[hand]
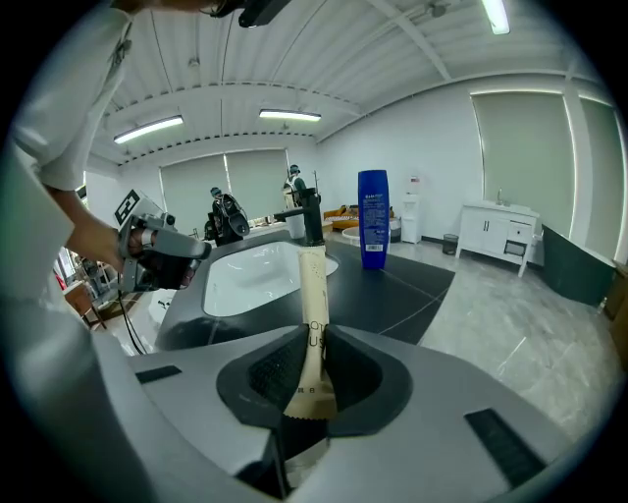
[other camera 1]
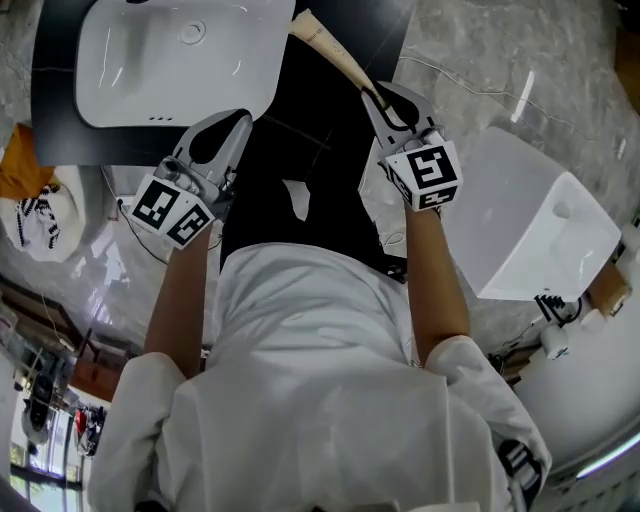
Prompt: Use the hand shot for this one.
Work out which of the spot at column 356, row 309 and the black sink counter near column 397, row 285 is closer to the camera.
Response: the spot at column 356, row 309

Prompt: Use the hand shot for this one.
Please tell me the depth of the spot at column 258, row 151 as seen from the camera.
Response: 3.51 metres

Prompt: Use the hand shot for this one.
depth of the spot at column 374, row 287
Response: 0.23 metres

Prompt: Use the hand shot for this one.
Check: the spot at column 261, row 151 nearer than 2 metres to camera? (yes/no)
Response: no

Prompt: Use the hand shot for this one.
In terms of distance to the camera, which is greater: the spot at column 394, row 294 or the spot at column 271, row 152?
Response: the spot at column 271, row 152

